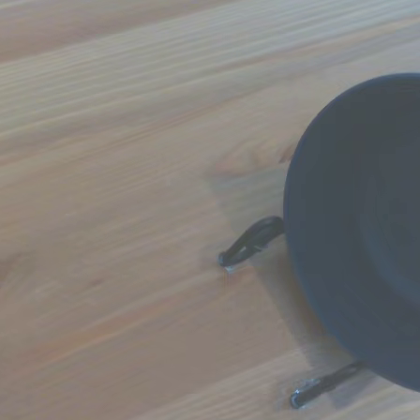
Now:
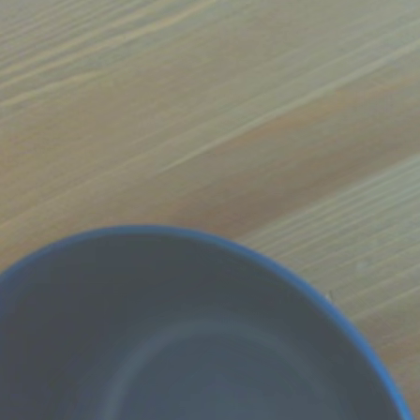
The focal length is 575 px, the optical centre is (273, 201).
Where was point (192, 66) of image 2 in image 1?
out of view
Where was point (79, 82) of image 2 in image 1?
out of view
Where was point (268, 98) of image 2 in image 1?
out of view
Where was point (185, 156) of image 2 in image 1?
out of view
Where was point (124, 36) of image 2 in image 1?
out of view
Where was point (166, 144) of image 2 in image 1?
out of view
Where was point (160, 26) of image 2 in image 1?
out of view
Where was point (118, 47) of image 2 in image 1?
out of view
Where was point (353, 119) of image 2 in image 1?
out of view
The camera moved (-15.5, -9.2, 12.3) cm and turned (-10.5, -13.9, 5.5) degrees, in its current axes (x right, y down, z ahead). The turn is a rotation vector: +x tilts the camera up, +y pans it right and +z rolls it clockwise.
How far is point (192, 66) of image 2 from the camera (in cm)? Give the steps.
Match in image 1: out of view, so can't triangulate
Estimated depth ≈ 22.2 cm
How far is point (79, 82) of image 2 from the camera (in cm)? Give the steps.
Match in image 1: out of view, so can't triangulate
Estimated depth ≈ 22.8 cm
